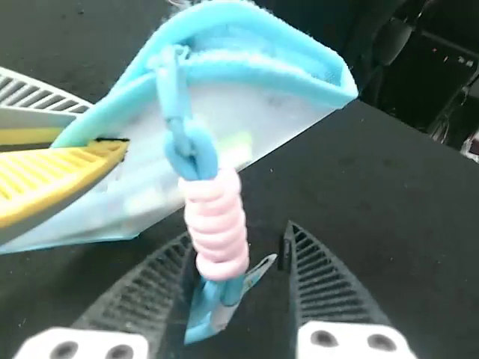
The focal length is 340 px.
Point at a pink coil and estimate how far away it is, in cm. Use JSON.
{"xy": [215, 218], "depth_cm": 11.1}
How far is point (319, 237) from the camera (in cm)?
30.0
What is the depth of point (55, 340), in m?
0.076
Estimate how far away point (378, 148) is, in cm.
37.8
